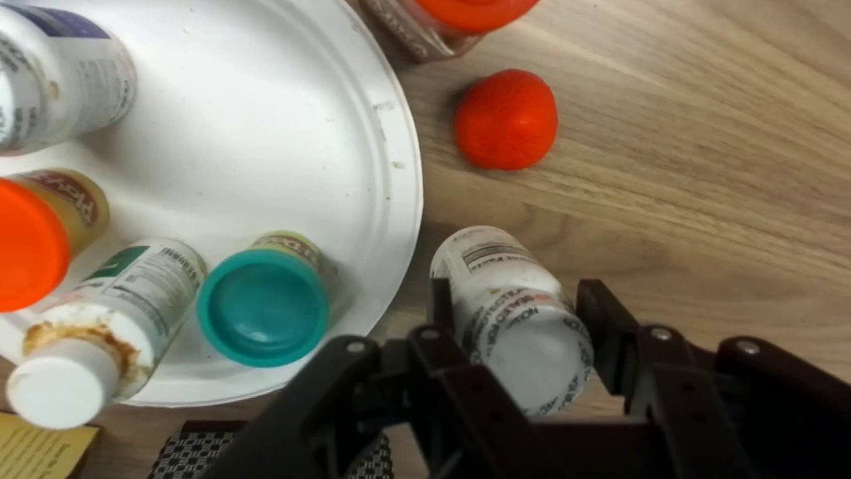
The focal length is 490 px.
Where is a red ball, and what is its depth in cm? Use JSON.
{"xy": [506, 121], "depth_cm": 19.6}
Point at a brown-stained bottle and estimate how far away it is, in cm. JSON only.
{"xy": [155, 280], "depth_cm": 19.6}
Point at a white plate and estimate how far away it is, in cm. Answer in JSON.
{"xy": [286, 126], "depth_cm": 22.5}
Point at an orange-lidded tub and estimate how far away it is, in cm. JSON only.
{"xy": [84, 207], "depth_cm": 20.3}
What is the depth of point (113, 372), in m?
0.160
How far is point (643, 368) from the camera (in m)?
0.110
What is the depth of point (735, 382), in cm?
11.4
